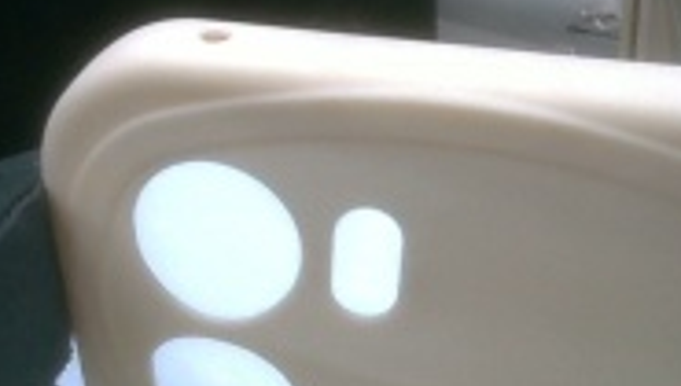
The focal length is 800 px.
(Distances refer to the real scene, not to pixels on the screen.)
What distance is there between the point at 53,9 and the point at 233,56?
1.189 m

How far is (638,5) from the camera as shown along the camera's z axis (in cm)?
173.6

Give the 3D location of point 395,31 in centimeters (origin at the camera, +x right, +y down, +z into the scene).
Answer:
(10.9, -32.3, 157.2)

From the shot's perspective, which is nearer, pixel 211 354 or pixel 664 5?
pixel 211 354

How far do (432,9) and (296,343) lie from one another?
147.5cm

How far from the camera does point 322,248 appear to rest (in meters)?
0.082

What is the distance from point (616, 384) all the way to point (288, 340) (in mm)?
34

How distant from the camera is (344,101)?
74mm

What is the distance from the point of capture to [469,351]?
0.083 meters

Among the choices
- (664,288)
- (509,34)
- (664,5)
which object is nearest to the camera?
(664,288)

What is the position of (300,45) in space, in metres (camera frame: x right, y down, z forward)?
(-0.004, -0.015, 0.079)

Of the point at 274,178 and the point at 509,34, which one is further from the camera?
the point at 509,34

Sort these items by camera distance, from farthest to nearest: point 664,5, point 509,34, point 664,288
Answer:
point 509,34
point 664,5
point 664,288

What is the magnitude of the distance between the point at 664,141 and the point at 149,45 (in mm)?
50

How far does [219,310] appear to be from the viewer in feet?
0.284

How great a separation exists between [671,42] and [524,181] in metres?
1.877

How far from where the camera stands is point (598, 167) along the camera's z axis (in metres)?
0.072

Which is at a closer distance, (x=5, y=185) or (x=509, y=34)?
(x=5, y=185)

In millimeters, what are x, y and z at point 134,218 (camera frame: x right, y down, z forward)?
(-21, 3, 84)

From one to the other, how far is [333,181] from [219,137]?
0.039ft

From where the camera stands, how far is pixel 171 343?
0.089 meters

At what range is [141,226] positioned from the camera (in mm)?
84

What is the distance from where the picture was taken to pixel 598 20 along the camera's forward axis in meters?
2.232
